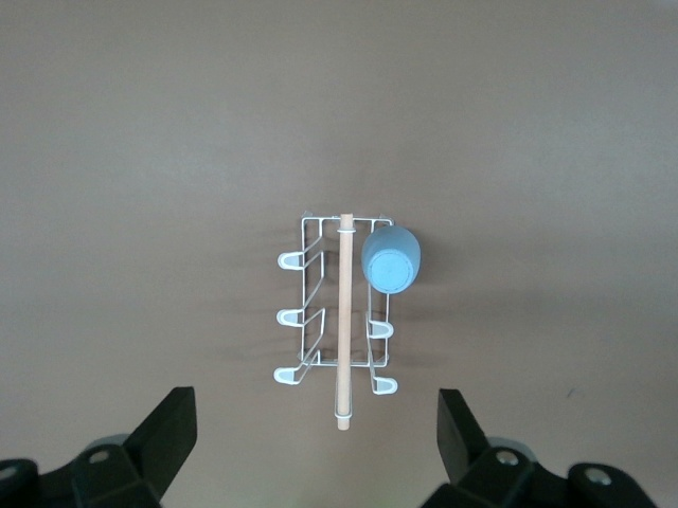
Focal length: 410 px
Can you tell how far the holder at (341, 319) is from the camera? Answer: 45.6 centimeters, roughly.
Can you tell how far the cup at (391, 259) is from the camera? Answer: 45.5 centimeters, roughly.
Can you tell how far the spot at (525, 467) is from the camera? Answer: 10.2 centimeters, roughly.
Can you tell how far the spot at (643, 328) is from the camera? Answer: 62.3 centimeters, roughly.
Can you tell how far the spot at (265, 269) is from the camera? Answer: 62.5 centimeters, roughly.
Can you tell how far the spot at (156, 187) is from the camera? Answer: 61.0 centimeters, roughly.
